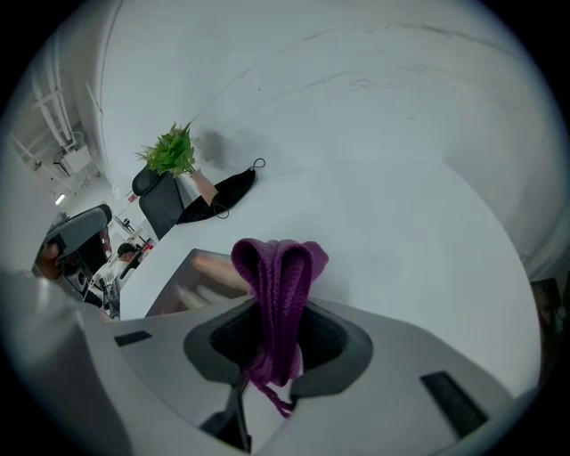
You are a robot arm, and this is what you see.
- distance to the spot at column 212, row 151 minus distance to the spot at column 223, row 113: 12.5 cm
- the spot at column 405, row 263 vs the purple cloth at column 279, row 272 depth delta: 2.5 cm
- the spot at column 199, row 221–the purple cloth at column 279, row 272 distance: 41.5 cm
